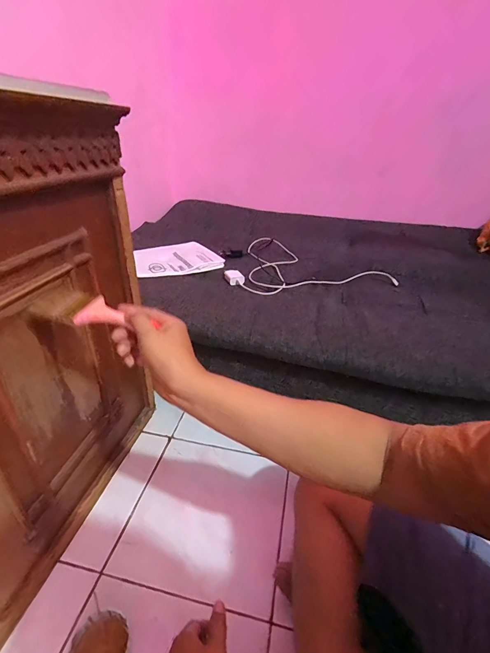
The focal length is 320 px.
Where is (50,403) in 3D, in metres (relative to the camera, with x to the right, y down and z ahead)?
(-0.315, 0.125, 0.518)

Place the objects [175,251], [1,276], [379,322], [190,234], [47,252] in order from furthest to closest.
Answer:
[190,234]
[175,251]
[379,322]
[47,252]
[1,276]

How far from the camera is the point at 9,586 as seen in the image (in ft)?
1.600

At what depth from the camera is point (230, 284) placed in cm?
87.6

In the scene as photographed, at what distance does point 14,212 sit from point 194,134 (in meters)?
1.487

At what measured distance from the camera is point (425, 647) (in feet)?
1.220

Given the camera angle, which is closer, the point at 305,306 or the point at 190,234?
the point at 305,306

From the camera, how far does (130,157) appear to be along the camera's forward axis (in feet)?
6.260

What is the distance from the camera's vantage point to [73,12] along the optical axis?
1537mm

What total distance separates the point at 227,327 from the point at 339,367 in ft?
0.819

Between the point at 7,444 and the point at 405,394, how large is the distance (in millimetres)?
680

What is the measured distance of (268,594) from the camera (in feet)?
1.788

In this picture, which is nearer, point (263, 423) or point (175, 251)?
point (263, 423)

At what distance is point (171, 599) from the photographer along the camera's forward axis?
1.760ft

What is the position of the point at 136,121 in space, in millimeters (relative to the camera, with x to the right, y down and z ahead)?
(-587, -1113, 1738)

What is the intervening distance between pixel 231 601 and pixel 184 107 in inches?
73.47

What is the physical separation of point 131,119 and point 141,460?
1.772m

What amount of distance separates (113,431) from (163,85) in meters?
1.613

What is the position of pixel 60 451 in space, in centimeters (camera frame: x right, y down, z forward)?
(-32.1, 21.8, 55.7)

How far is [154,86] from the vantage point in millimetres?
1556

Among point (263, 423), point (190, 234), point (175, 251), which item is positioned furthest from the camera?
point (190, 234)

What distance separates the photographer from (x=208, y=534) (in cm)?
61.7

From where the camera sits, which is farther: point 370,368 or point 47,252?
point 370,368
